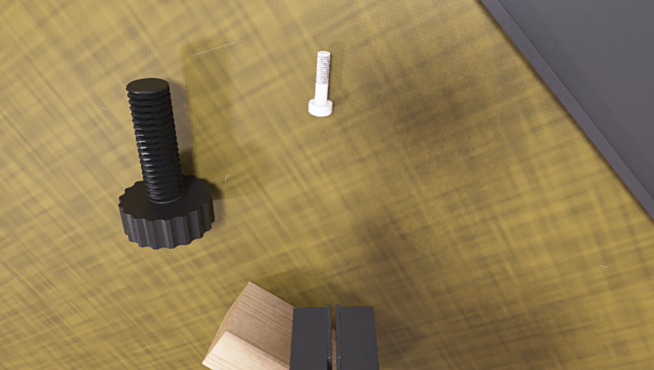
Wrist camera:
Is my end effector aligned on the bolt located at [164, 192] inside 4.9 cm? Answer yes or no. No
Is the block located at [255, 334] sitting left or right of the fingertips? left
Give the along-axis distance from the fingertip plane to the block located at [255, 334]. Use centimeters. 10.4
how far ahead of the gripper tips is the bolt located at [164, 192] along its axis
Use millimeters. 124
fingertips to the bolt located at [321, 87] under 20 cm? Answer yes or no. Yes
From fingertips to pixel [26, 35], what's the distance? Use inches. 9.4
